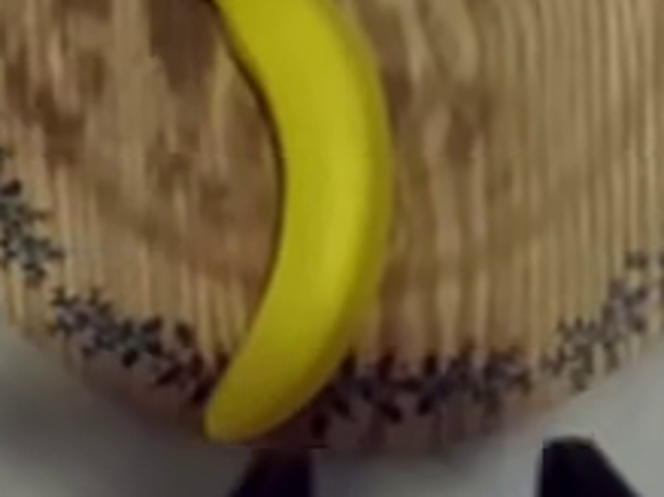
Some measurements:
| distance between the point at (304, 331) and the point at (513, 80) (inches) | 4 |
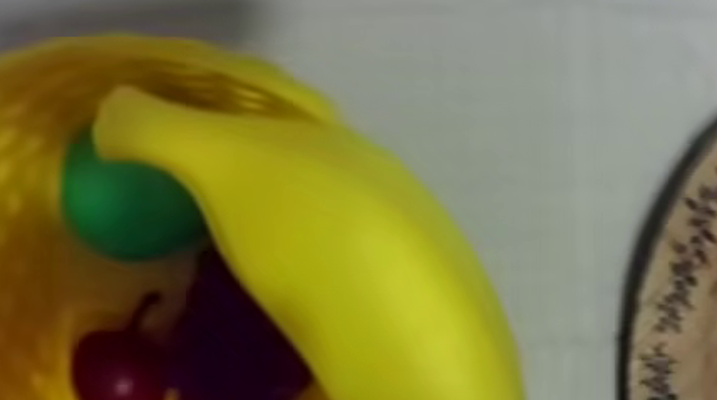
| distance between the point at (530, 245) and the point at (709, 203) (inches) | 4 |
